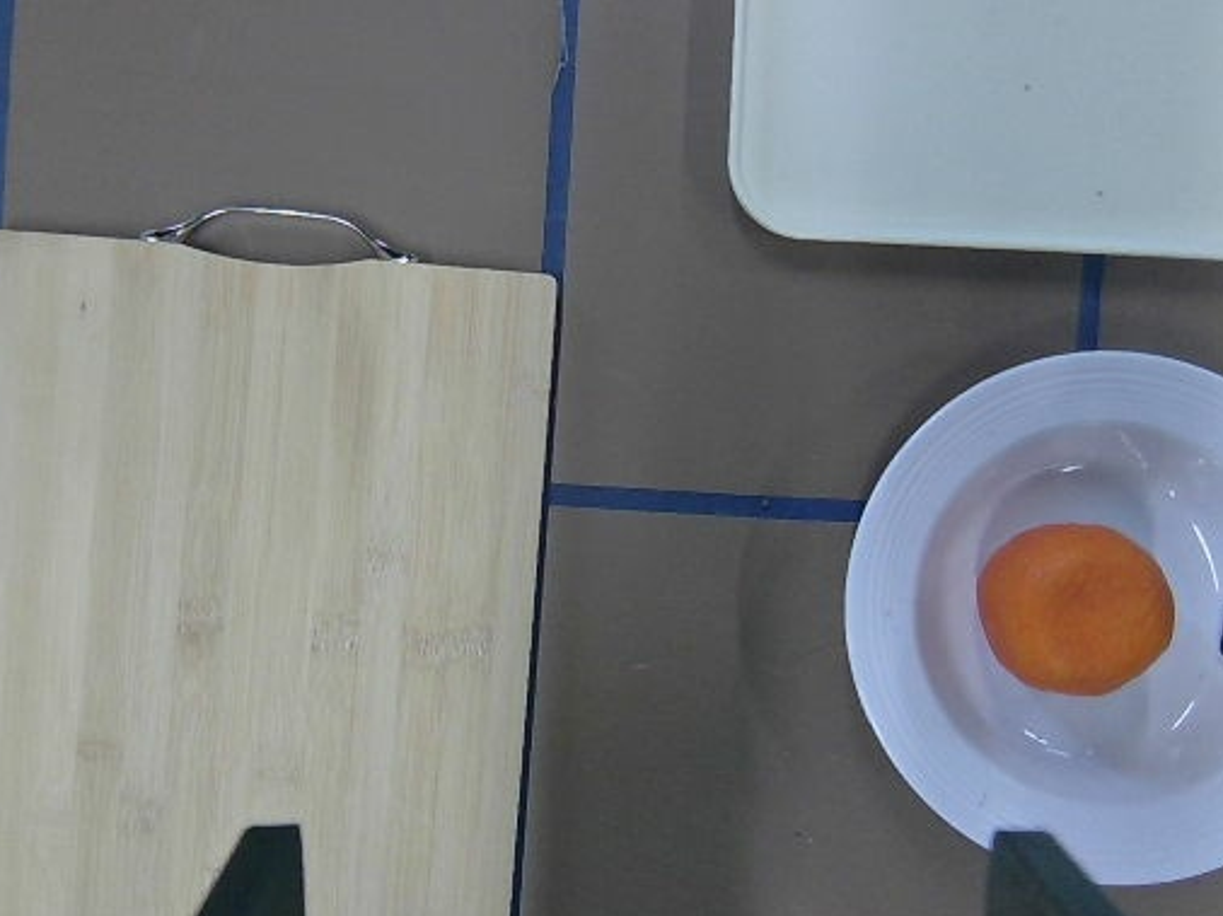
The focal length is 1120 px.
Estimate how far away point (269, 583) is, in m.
0.488
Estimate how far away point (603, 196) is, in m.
0.494
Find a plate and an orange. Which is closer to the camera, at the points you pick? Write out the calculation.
Plate: pixel (1166, 777), depth ≈ 50.5 cm
Orange: pixel (1076, 605), depth ≈ 45.7 cm
Comparison: 45.7 < 50.5
Answer: orange
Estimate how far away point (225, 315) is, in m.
0.484
